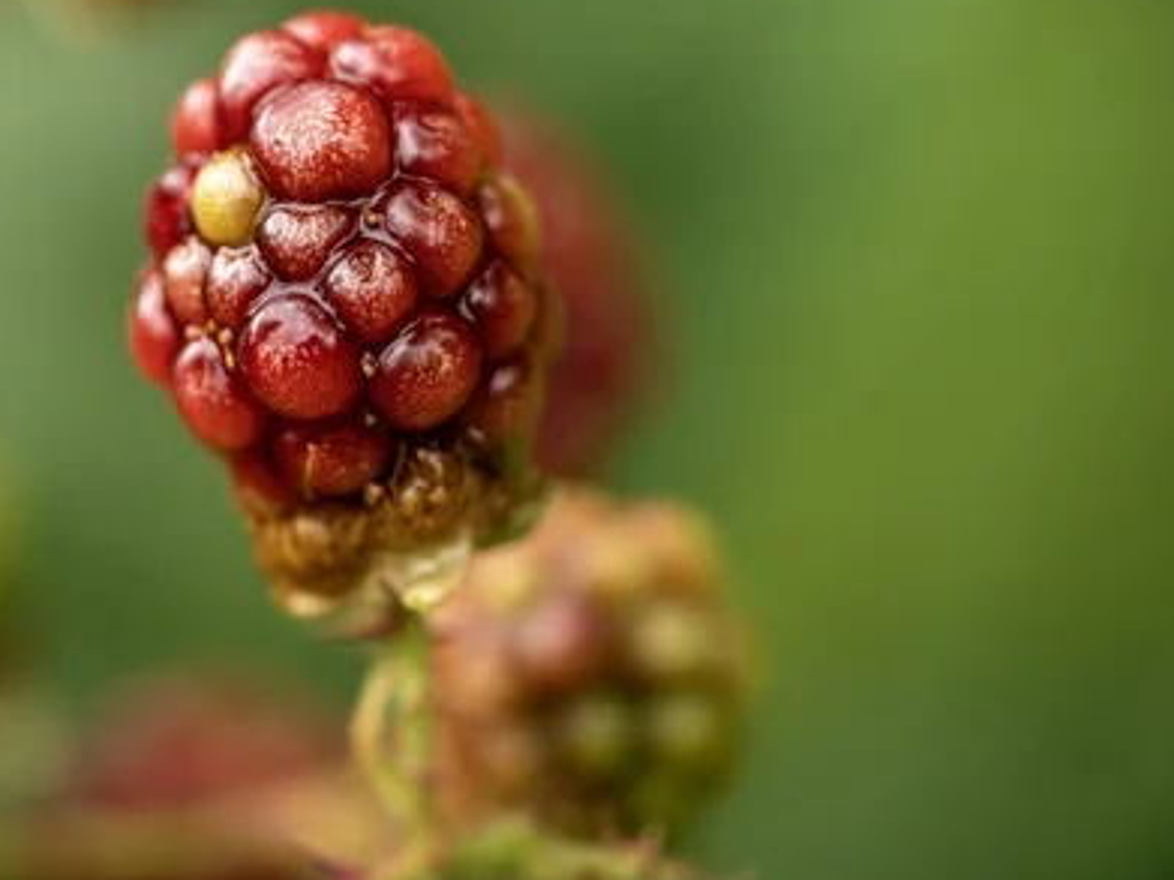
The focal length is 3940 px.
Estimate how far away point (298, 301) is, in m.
0.12
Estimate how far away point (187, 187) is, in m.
0.12
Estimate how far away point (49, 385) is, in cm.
19.9
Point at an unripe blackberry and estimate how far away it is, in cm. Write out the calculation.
Location: (346, 307)
Edge pixels: (298, 19), (400, 596)
Size in pixels = √((400 − 298)² + (596 − 19)²) = 586 px
Physical size ≈ 1.8 cm
Distance from the camera = focal length × physical size ÷ size in pixels = 3940 × 1.8 ÷ 586 = 12.1 cm
